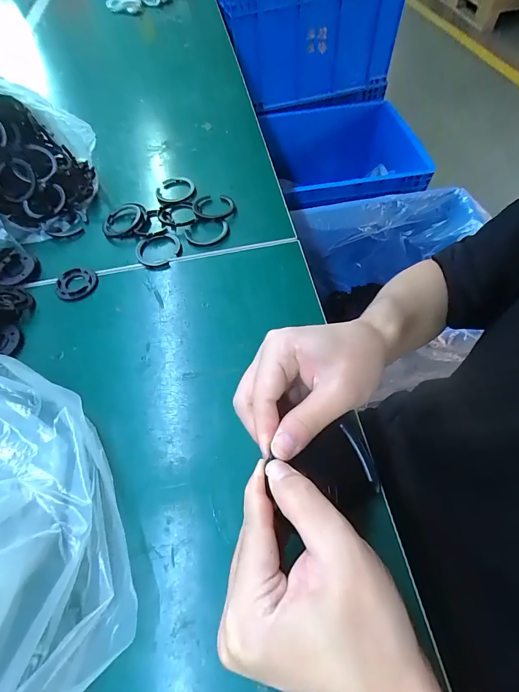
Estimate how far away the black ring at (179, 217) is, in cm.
39.4
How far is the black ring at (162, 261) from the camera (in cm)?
36.9
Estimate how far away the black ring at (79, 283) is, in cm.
35.0
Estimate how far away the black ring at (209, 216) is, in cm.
39.7
